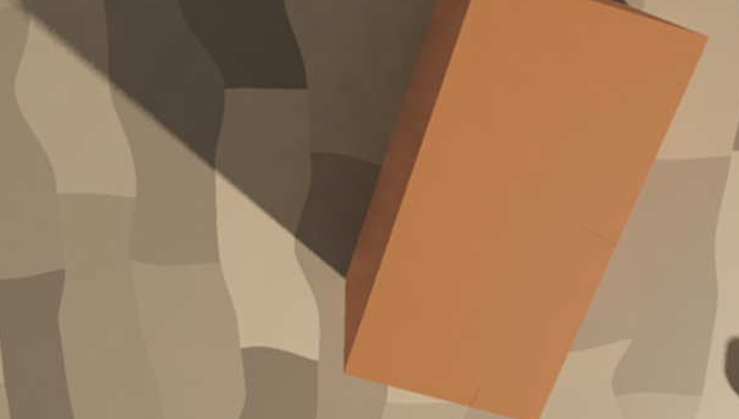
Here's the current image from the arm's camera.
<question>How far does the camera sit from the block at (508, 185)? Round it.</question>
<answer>14 cm</answer>
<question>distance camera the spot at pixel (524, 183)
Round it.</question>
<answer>14 cm</answer>
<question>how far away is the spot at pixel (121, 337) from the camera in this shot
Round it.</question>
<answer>20 cm</answer>
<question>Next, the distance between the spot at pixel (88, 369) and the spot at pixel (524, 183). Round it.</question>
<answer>12 cm</answer>
